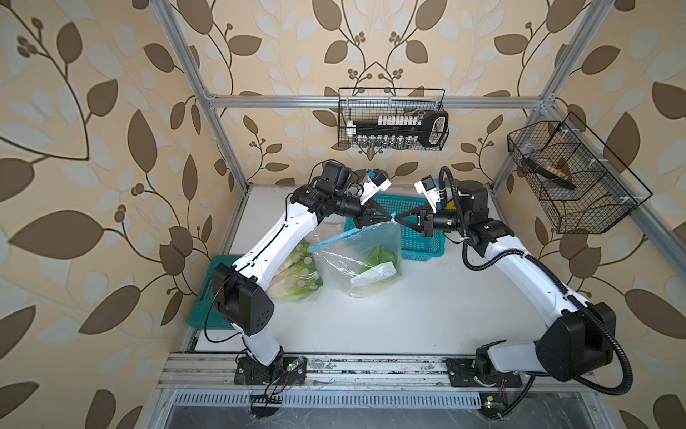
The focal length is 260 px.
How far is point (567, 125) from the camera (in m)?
0.815
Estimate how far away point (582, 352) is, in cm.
41.1
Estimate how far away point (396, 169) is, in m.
1.197
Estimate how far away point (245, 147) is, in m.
1.112
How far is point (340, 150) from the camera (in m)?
1.122
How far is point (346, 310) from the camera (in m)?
0.896
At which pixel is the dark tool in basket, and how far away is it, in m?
(562, 182), 0.764 m
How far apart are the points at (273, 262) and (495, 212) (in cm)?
100.2
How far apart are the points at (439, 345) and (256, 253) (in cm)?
63.6
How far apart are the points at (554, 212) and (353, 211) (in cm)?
49.8
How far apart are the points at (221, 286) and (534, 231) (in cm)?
107.4
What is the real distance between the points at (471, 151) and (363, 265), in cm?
71.1
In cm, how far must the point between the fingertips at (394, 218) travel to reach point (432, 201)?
11.1
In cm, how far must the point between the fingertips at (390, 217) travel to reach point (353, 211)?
11.9
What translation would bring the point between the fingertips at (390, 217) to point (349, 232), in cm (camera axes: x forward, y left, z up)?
3.3, 11.1, -4.4
